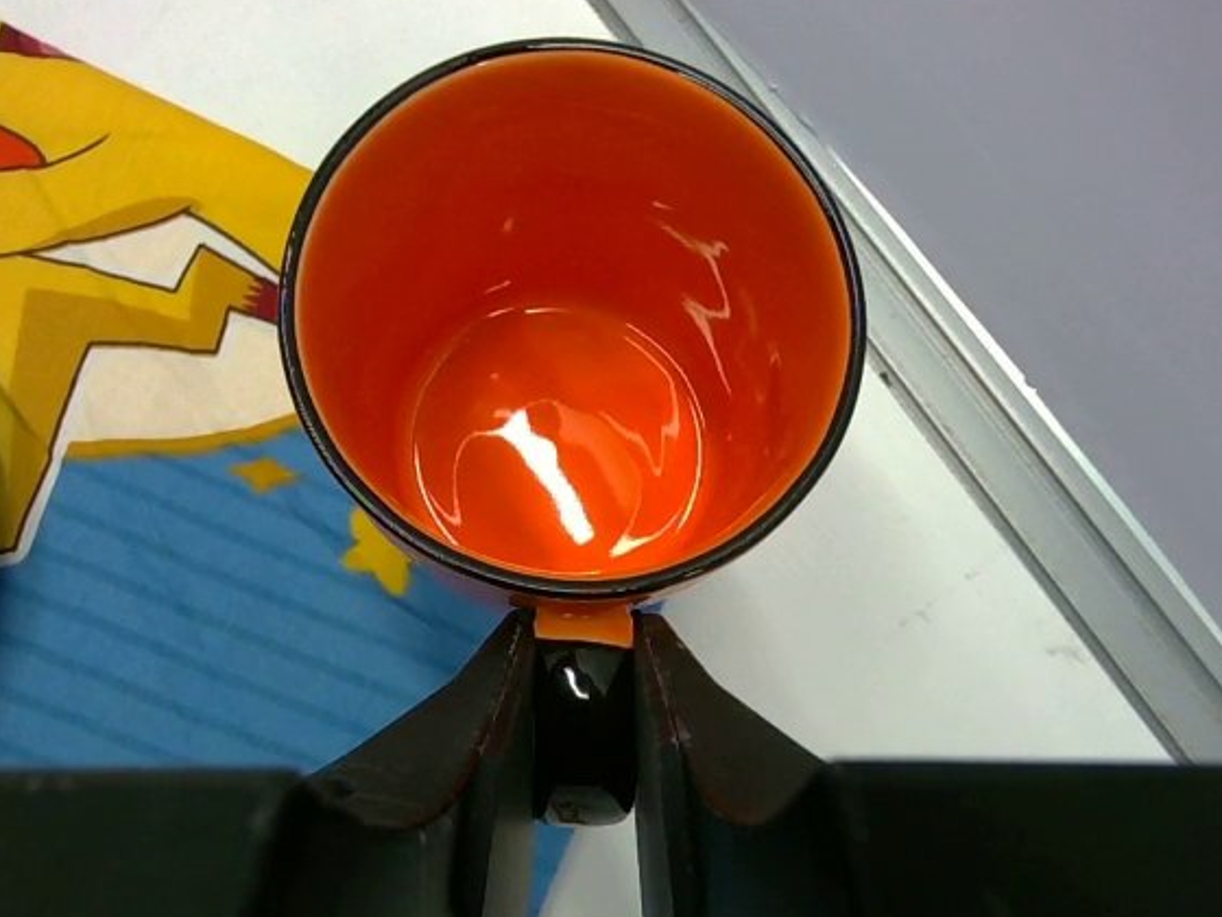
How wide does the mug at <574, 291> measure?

8.3 cm

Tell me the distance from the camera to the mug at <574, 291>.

17.7 cm

